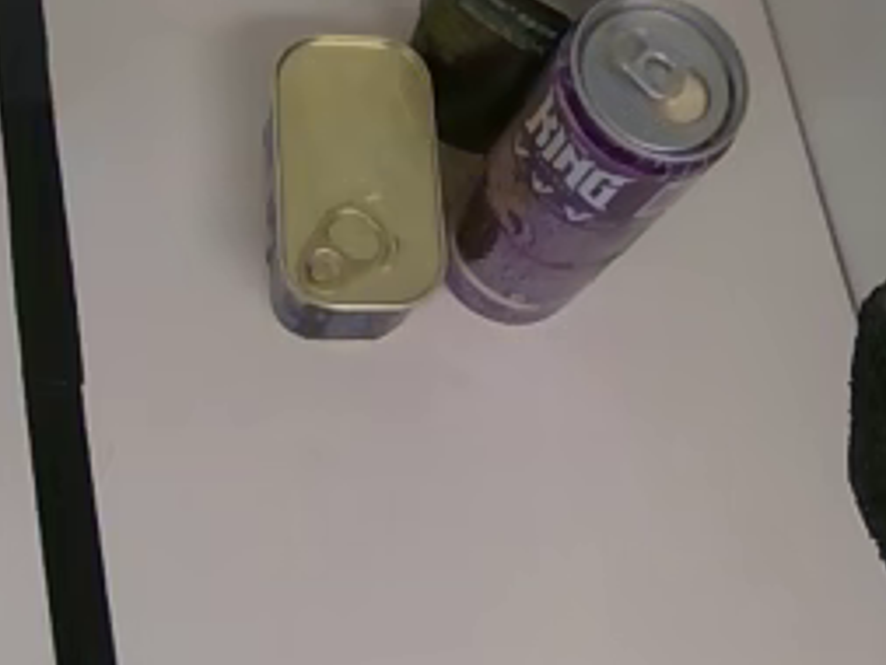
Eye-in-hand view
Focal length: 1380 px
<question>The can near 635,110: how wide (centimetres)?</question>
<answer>5.2 centimeters</answer>
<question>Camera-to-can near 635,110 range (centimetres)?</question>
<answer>38.8 centimeters</answer>
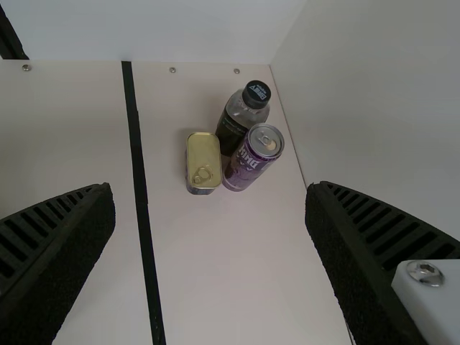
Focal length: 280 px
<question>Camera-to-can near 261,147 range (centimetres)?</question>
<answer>38.8 centimeters</answer>
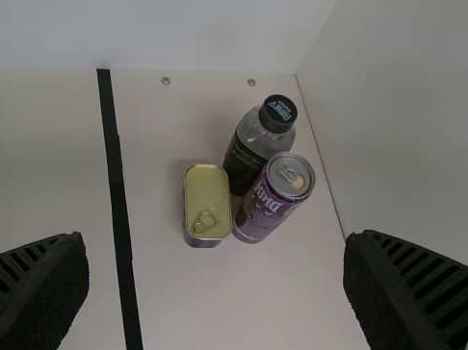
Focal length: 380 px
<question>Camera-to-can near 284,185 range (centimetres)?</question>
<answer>38.7 centimeters</answer>
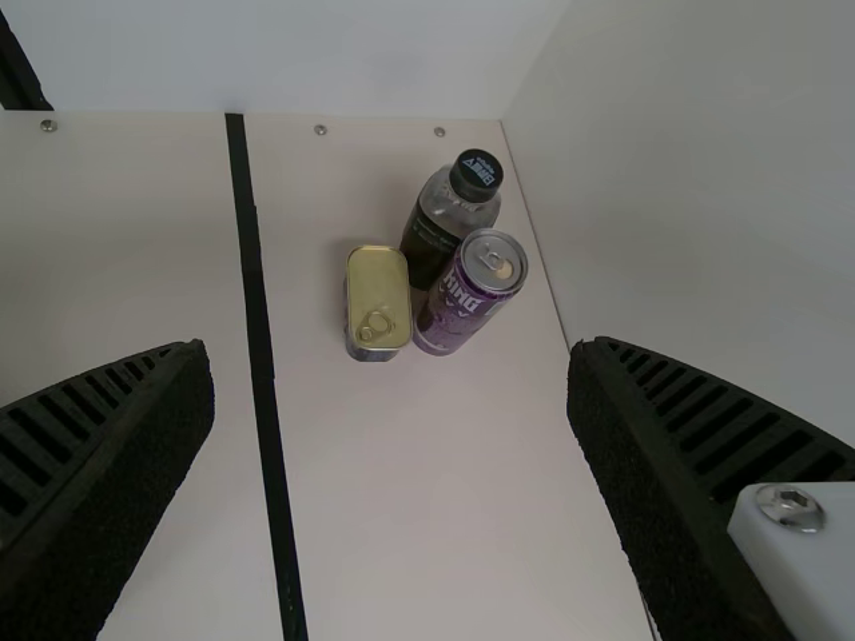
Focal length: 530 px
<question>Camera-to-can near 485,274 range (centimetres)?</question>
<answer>38.7 centimeters</answer>
